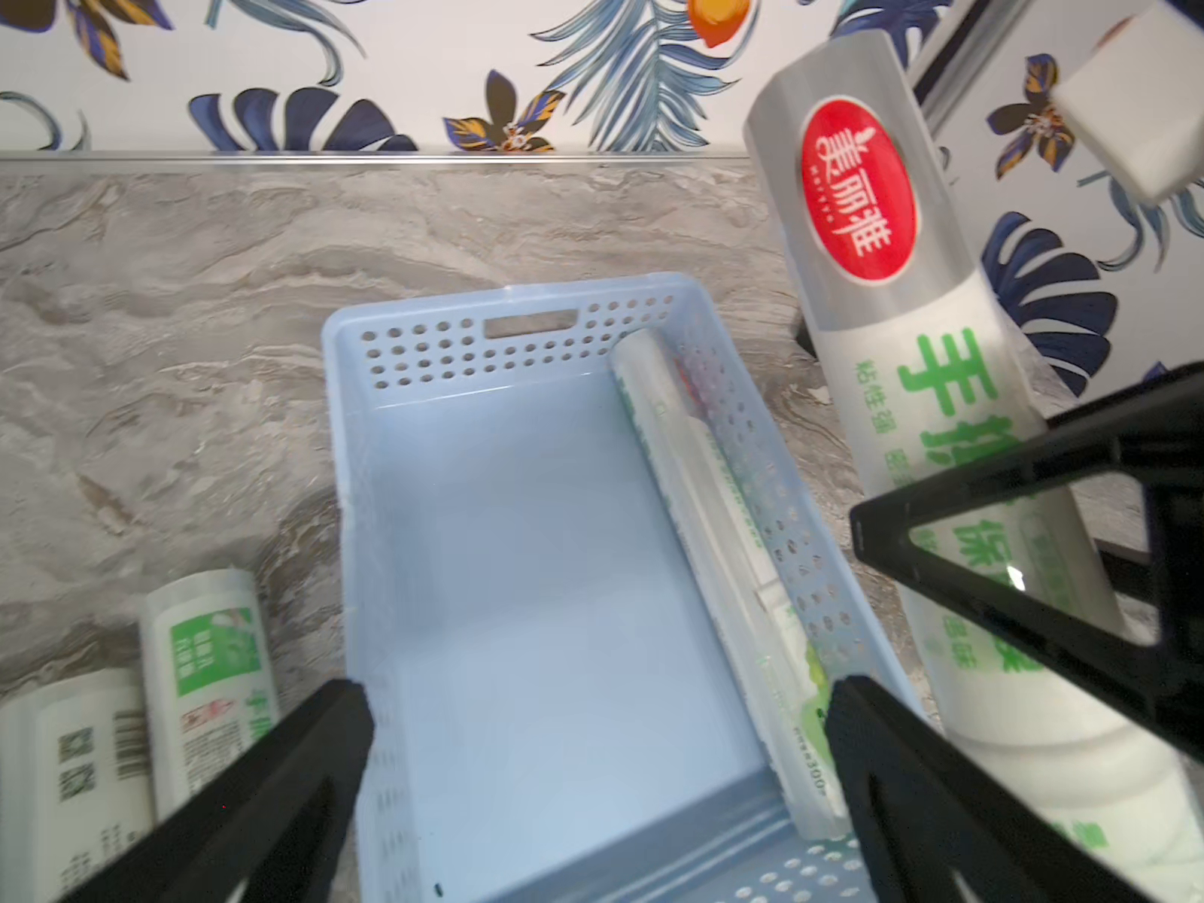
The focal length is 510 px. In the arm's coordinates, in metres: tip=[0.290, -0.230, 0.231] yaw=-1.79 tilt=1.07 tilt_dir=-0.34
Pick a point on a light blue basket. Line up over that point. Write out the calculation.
Light blue basket: pixel (568, 773)
Spot straight below the gripper: (517, 758)
Error right in the picture ≈ 0.028 m
Error up in the picture ≈ -0.006 m
Picture right, in the arm's axes = (cos(yaw), sin(yaw)) = (cos(-1.79), sin(-1.79)) = (-0.217, -0.976)
Picture up, in the arm's axes = (-sin(yaw), cos(yaw)) = (0.976, -0.217)
Move = error right × picture right + error up × picture up = 0.028 × (-0.217, -0.976) + (-0.006) × (0.976, -0.217) = (-0.012, -0.026) m
Target = tip + move = (0.290, -0.230) + (-0.012, -0.026) = (0.278, -0.256) m
Distance to move = √((-0.012)² + (-0.026)²) = 0.029 m
Lined up before moving (within 0.02 m)? 0.029 ≥ 0.02, so no
